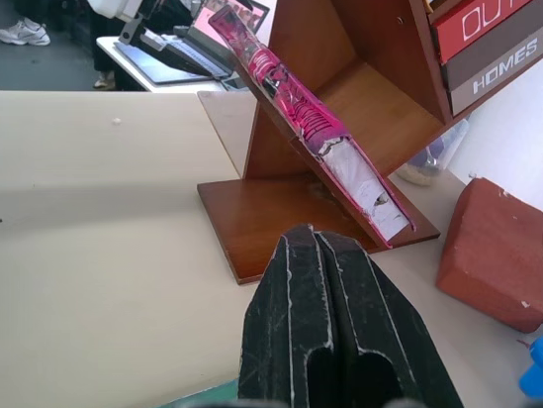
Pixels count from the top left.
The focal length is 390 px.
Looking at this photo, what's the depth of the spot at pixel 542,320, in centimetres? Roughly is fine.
about 40 centimetres
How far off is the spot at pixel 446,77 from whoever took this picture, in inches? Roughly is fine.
about 12 inches
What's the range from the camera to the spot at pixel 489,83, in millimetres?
about 336 millimetres
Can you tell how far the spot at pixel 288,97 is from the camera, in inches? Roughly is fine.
about 9 inches
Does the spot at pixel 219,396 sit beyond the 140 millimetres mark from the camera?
yes
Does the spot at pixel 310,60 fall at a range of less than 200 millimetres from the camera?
no
